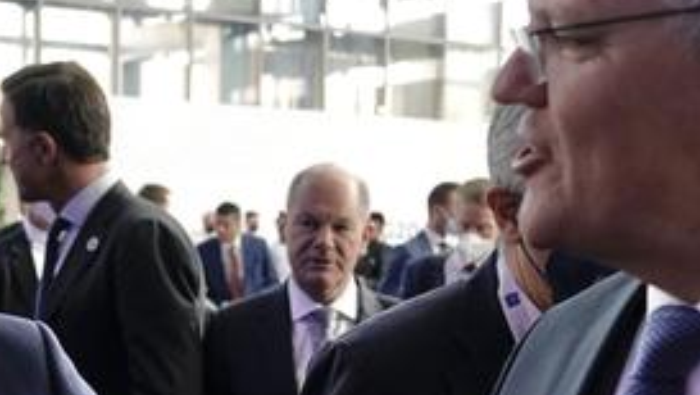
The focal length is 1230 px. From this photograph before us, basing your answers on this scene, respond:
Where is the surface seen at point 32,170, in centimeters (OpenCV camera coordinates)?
(-110, -9, 434)

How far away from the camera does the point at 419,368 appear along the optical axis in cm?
239

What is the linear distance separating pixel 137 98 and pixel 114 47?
792 millimetres

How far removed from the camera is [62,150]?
170 inches

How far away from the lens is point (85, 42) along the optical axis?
17368mm

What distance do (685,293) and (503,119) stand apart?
1141mm

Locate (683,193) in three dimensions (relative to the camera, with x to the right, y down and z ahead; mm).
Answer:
(354, -4, 1300)

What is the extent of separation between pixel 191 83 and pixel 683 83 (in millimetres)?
16884

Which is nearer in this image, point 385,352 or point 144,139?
point 385,352

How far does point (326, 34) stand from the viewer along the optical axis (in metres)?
18.8

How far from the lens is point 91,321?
13.4 ft

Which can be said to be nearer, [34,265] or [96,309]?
[96,309]

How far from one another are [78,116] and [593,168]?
126 inches

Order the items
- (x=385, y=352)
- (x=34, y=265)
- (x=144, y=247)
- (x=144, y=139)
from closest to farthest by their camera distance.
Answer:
(x=385, y=352) → (x=144, y=247) → (x=34, y=265) → (x=144, y=139)

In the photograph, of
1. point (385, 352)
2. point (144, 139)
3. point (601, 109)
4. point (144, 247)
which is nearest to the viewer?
point (601, 109)

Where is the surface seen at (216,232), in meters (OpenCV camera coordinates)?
(-1.40, 0.37, 13.04)

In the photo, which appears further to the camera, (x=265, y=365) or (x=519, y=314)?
(x=265, y=365)

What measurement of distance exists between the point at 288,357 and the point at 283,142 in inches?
555

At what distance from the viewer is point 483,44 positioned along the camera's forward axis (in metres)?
20.0

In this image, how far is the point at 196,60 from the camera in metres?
18.0

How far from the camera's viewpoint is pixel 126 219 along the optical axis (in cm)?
414

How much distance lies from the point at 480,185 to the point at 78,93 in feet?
14.6

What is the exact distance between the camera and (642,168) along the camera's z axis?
1306 millimetres
